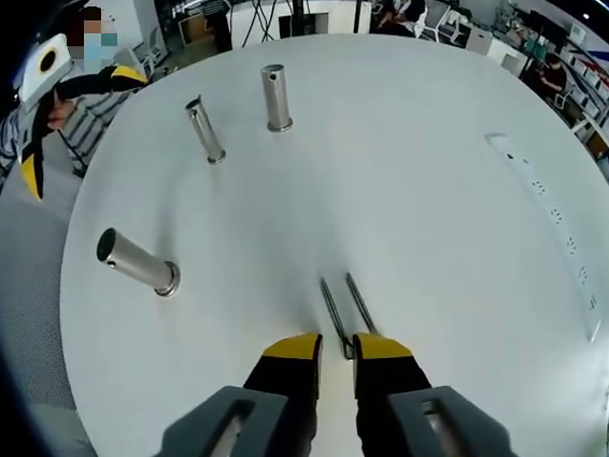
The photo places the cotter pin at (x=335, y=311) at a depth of 12.7 cm.
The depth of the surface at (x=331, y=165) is 18.0 cm.
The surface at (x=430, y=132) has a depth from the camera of 19.8 cm.
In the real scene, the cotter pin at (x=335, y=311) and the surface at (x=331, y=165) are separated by 11.4 cm, point to point.
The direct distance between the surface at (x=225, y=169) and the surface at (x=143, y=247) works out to 10.0 cm.
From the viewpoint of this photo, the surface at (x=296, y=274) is 14.0 cm away.
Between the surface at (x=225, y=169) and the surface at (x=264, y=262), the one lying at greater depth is the surface at (x=225, y=169).
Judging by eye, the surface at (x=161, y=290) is 13.8 cm from the camera.
